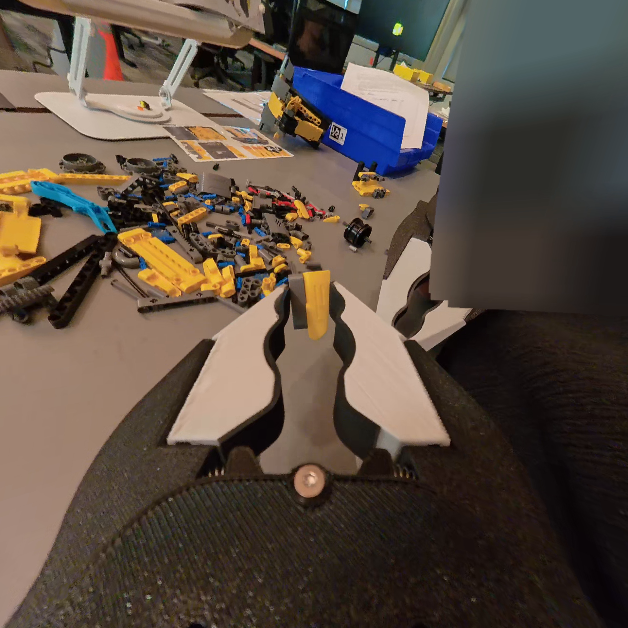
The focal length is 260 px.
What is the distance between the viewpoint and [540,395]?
16.2 cm

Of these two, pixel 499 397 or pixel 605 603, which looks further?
pixel 499 397

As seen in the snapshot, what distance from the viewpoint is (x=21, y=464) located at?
0.418 ft

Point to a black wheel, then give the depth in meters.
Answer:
[357,231], 0.319 meters

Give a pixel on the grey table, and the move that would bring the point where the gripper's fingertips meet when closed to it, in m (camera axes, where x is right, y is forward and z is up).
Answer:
(101, 373), offset (-0.131, 0.011, -0.051)

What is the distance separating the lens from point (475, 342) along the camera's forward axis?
0.737ft

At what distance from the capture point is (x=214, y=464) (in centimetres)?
6.0

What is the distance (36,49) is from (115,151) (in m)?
3.854

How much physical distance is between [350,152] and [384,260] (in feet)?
1.175

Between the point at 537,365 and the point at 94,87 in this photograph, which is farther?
the point at 94,87

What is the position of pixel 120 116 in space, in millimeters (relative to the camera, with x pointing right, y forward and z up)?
(-298, 405, 303)

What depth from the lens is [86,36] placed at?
308 millimetres

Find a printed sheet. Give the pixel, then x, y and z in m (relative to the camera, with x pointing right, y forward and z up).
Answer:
(227,146), at (-0.144, 0.440, 0.280)

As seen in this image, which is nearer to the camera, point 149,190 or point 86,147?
point 149,190

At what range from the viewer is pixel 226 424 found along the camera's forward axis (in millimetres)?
66

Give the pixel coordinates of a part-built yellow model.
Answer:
[295,113]

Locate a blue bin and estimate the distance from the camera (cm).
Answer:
(366,132), 51.7 cm

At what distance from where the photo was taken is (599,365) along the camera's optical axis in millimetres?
144

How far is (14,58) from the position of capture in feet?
7.218

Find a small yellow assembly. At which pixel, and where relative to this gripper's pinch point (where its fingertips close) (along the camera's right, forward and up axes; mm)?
(369, 183), offset (99, 320, 219)

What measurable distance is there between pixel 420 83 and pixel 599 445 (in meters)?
4.714

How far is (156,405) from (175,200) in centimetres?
29.7

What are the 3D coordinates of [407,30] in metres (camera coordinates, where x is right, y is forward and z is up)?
(1.566, 4.404, 4.732)
